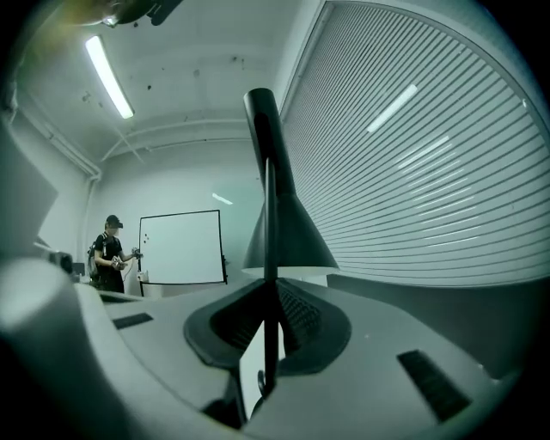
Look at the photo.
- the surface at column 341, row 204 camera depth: 549 mm
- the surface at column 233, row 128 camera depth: 2035 mm
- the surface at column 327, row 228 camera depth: 655 mm
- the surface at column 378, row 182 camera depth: 368 mm
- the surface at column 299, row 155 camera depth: 856 mm
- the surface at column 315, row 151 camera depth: 680 mm
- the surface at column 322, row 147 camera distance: 620 mm
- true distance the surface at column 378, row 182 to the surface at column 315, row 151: 424 mm
